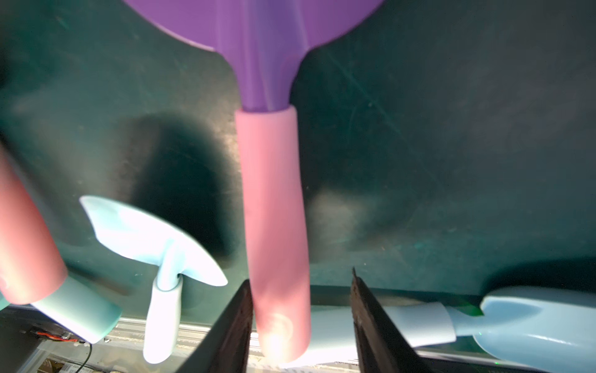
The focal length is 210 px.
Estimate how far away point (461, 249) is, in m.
0.094
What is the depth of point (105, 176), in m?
0.096
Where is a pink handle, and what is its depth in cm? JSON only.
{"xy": [292, 289], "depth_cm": 7.8}
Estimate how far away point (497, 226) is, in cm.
8.3
